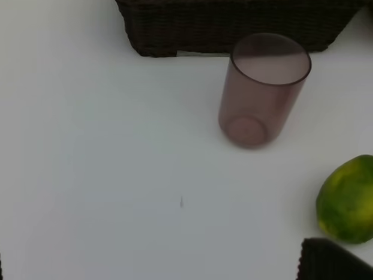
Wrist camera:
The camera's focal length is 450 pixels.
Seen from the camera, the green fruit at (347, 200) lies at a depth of 35 cm.
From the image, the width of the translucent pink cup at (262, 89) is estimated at 6 cm.
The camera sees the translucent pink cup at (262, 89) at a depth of 37 cm.
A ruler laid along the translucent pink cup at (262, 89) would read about 11 cm.
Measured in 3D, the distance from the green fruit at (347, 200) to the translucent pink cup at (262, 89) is 11 cm.
